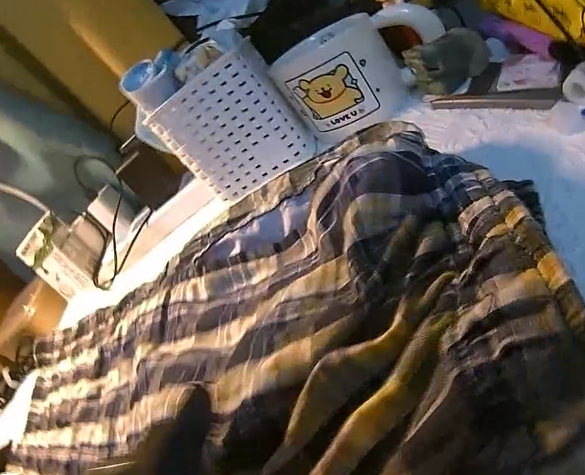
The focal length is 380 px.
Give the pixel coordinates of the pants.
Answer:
[370,330]

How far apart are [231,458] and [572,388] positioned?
114 millimetres

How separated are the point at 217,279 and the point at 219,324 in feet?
0.109

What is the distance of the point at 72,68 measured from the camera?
13.11 inches

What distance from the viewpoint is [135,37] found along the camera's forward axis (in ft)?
1.031

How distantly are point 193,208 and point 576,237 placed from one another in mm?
354

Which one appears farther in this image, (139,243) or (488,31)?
(139,243)

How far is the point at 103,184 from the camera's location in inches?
16.63

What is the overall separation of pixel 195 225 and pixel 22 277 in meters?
0.436

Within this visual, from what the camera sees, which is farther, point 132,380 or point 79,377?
point 79,377

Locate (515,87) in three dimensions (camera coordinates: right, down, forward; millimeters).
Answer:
(137, -101, 200)

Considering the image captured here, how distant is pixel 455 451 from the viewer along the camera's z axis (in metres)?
0.070

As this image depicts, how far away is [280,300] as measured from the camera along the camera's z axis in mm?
155

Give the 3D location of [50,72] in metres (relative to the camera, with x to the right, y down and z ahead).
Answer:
(-0.273, -0.192, 0.335)

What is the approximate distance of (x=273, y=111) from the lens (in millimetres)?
290

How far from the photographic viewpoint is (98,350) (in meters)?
0.277

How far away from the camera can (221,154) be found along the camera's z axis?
0.308 metres

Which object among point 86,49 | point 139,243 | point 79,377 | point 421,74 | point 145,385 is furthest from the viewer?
point 139,243
